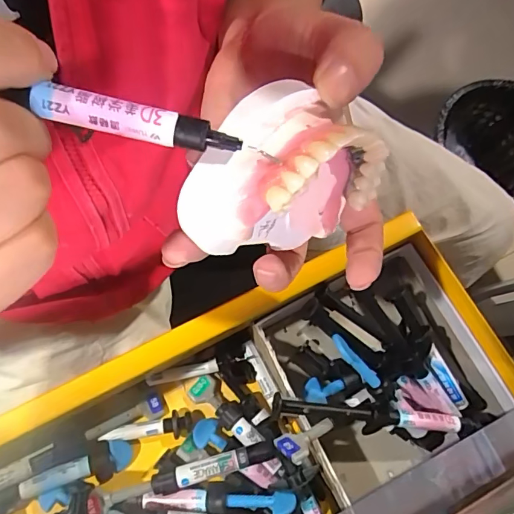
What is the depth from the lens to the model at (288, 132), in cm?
17.0
